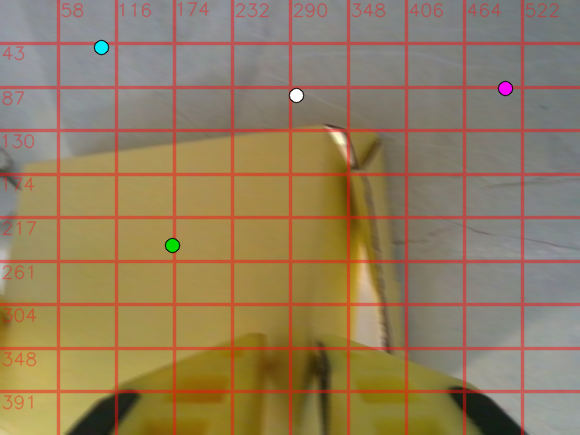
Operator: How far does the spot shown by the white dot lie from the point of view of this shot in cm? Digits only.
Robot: 12.7
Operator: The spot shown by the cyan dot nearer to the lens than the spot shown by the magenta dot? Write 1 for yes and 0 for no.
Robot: 0
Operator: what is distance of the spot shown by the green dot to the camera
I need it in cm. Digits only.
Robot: 12.6
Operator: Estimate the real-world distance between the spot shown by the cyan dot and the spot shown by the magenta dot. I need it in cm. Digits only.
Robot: 16.6
